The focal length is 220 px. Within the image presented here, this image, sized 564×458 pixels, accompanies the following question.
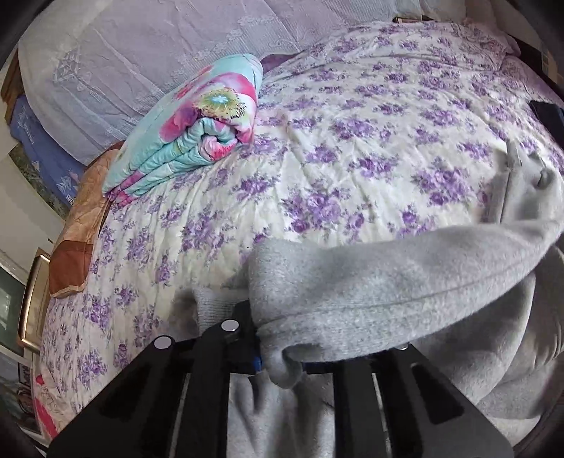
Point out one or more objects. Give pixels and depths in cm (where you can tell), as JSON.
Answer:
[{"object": "pants", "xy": [370, 292], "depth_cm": 7.1}, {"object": "brown cushion", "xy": [80, 233]}, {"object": "folded floral quilt", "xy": [190, 130], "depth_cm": 33.3}]

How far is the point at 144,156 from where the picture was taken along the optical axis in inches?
14.35

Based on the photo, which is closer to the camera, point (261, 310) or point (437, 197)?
point (261, 310)

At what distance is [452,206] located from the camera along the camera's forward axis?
0.176 meters

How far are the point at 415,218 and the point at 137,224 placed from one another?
0.455 meters

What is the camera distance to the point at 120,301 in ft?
0.884

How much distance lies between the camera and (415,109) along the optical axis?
275 millimetres

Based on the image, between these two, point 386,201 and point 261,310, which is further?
point 386,201

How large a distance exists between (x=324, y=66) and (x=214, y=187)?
17.89 inches

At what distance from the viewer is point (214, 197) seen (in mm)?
304

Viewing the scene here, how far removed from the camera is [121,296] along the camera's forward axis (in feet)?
0.906

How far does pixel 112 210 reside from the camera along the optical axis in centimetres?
45.6

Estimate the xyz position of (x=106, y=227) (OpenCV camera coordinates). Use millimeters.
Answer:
(-439, -11, 417)

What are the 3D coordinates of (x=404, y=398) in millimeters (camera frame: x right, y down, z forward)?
(36, 48, 40)

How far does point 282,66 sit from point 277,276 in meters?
0.686

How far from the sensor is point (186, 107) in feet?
1.031

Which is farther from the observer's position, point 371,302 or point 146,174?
point 146,174

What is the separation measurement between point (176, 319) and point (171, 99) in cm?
54.1
